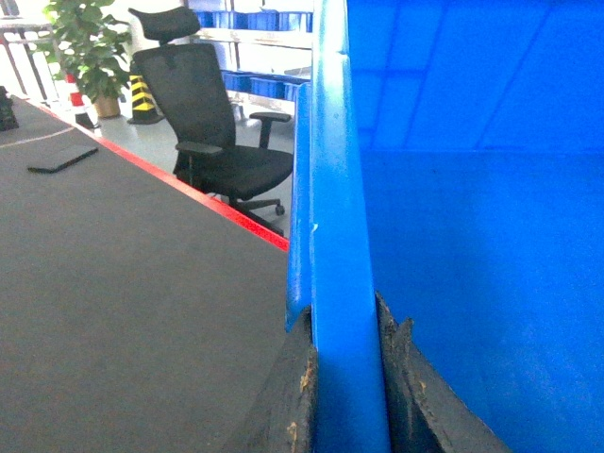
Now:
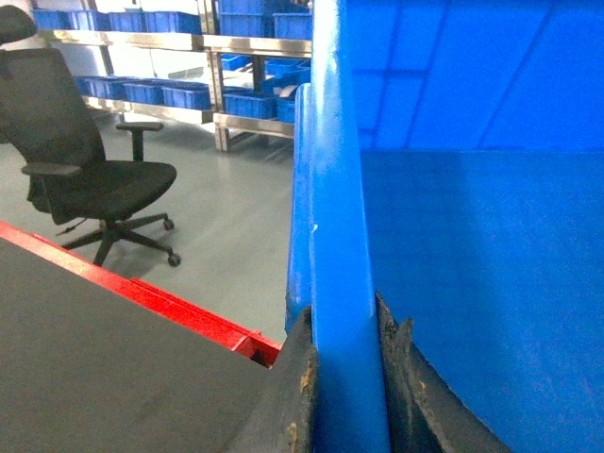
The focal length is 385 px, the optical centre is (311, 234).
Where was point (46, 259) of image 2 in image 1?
[226, 218]
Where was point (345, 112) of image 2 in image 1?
moved
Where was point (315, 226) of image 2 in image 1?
moved
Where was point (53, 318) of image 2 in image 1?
[241, 266]
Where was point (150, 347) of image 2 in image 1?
hidden
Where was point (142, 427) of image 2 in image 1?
hidden
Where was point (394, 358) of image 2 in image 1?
on the gripper
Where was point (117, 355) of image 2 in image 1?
hidden
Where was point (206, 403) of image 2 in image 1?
hidden
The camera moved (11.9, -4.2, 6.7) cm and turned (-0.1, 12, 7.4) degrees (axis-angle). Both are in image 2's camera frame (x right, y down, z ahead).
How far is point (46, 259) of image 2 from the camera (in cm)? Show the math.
Match in image 1: (226, 218)
Lens distortion: small
With the camera's turn undone = (226, 218) rotated by (0.1, -12, -7.4) degrees = (135, 233)
Parallax in x = 135 - 46 = 89 px
Pixels from centre = 135 - 311 = -176 px
Depth = (focal length · move right - pixels from centre · move ahead) / parallax = (385 · 11.9 - (-176) · 6.7) / 89 = (4581.5 - (-1179.2)) / 89 = 5760.7 / 89 = 64.7 cm
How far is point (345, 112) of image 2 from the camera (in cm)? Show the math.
Match in image 1: it moved, so can't triangulate
Depth ≈ 12.7 cm
